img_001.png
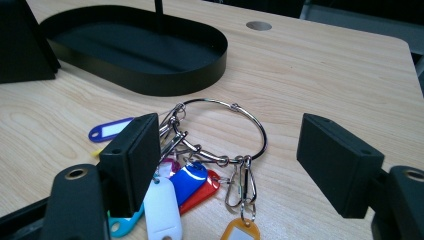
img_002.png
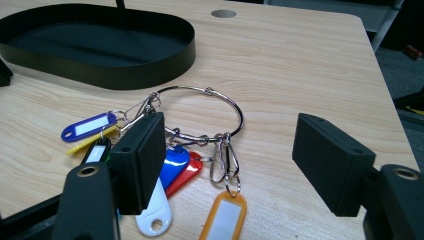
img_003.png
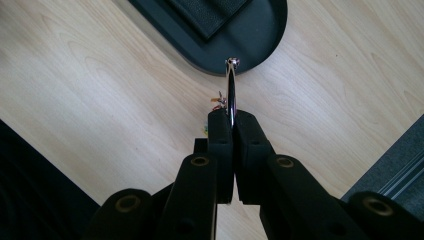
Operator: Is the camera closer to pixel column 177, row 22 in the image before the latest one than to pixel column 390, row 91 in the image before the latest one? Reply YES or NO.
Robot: YES
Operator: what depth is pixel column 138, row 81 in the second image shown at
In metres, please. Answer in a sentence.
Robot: Pixel column 138, row 81 in the second image shown appears at a camera distance of 0.234 metres.
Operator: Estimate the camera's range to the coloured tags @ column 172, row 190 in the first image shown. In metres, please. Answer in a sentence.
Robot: The coloured tags @ column 172, row 190 in the first image shown has a depth from the camera of 0.150 metres.
